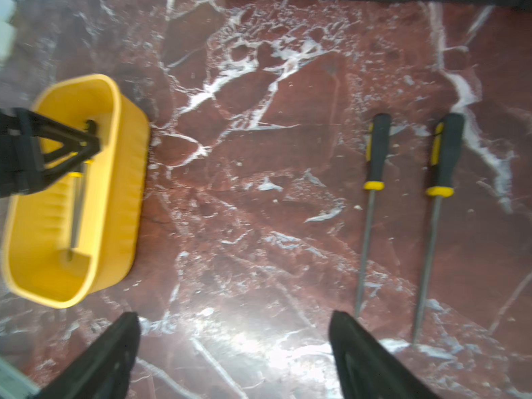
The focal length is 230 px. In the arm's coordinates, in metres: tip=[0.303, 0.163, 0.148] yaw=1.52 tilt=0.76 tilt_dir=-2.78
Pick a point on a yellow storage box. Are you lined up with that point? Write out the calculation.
Yellow storage box: pixel (53, 280)
Where the gripper would land if it went straight down: (284, 281)
Gap right in the image ≈ -0.288 m
Gap up in the image ≈ -0.013 m
Image right, in the arm's axes = (cos(yaw), sin(yaw)) = (cos(1.52), sin(1.52)) = (0.051, 0.999)
Image up, in the arm's axes = (-sin(yaw), cos(yaw)) = (-0.999, 0.051)
Move = gap right × image right + gap up × image up = -0.288 × (0.051, 0.999) + (-0.013) × (-0.999, 0.051) = (-0.002, -0.288) m
Goal = tip + move = (0.303, 0.163) + (-0.002, -0.288) = (0.301, -0.125) m
Distance to move = √((-0.002)² + (-0.288)²) = 0.288 m
Lined up (within 0.02 m)? 0.288 ≥ 0.02, so no
